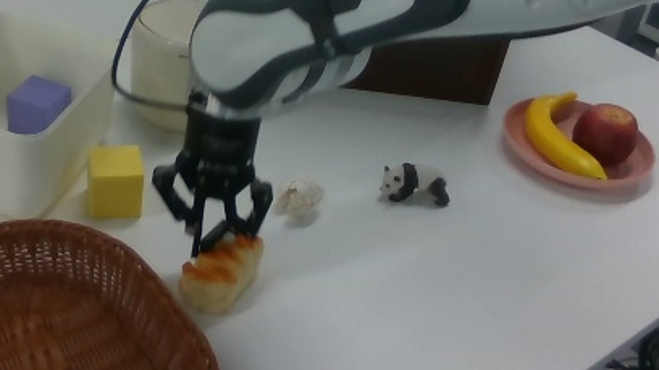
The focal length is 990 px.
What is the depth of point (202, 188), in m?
1.008
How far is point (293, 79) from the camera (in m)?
0.815
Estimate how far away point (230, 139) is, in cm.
96.6
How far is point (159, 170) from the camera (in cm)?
102.8
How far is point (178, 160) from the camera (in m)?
1.012
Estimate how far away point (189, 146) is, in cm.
98.9
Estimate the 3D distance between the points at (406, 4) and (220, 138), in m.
0.308
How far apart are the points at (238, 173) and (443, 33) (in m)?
0.346
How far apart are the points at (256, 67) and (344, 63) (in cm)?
10.9
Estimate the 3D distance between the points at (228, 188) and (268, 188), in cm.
4.8
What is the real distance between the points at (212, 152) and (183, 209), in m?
0.096
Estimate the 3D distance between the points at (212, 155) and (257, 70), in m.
0.203
